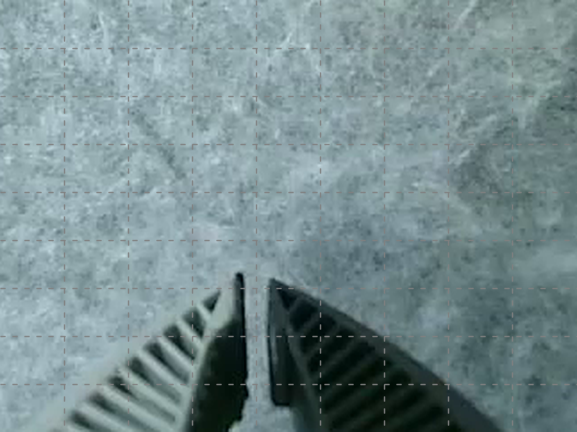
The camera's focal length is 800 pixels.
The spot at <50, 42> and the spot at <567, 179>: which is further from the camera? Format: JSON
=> {"estimate": "spot at <50, 42>"}
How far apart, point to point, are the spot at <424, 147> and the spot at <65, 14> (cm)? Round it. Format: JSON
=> {"estimate_cm": 9}
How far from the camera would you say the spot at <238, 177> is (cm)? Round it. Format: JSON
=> {"estimate_cm": 17}
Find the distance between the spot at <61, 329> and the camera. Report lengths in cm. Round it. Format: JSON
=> {"estimate_cm": 17}
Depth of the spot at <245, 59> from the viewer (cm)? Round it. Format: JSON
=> {"estimate_cm": 18}
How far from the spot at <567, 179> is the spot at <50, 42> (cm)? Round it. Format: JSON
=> {"estimate_cm": 12}
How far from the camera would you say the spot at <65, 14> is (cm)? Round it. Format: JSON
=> {"estimate_cm": 19}
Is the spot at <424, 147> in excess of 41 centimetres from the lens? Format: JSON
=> {"estimate": false}
